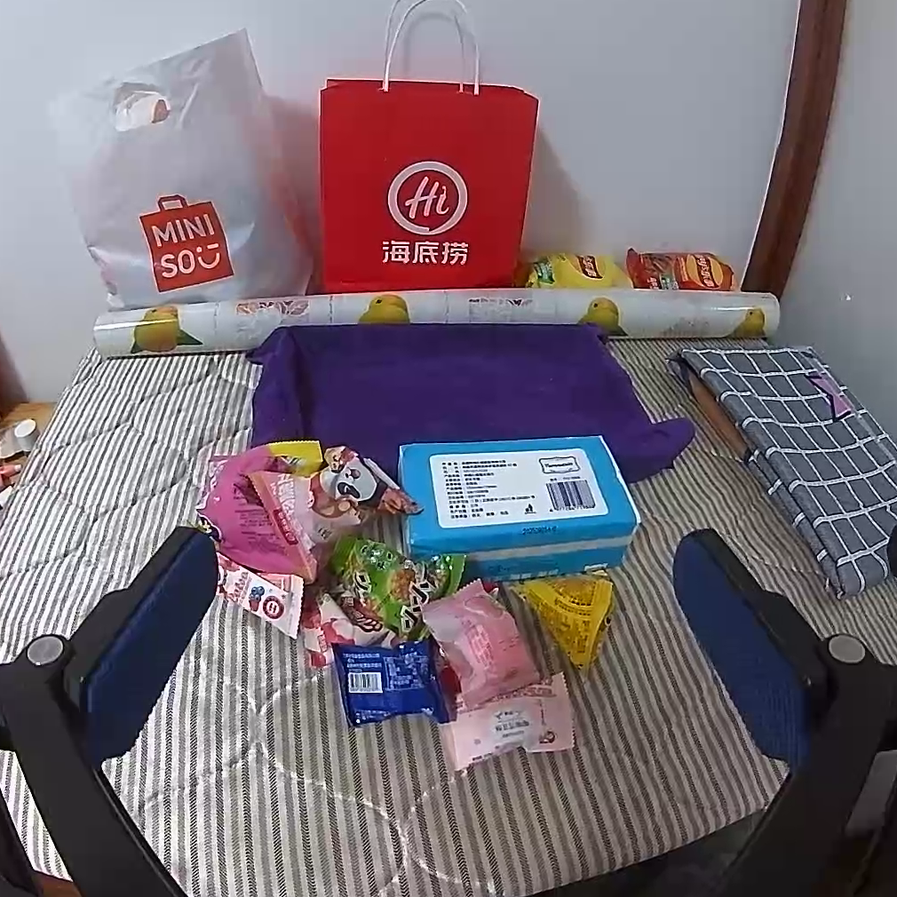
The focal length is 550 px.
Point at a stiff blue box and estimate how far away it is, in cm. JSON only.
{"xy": [536, 507], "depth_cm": 34.7}
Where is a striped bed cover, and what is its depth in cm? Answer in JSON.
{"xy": [265, 804], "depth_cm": 21.8}
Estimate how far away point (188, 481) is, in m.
0.413
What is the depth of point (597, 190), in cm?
71.2
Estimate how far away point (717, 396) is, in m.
0.515
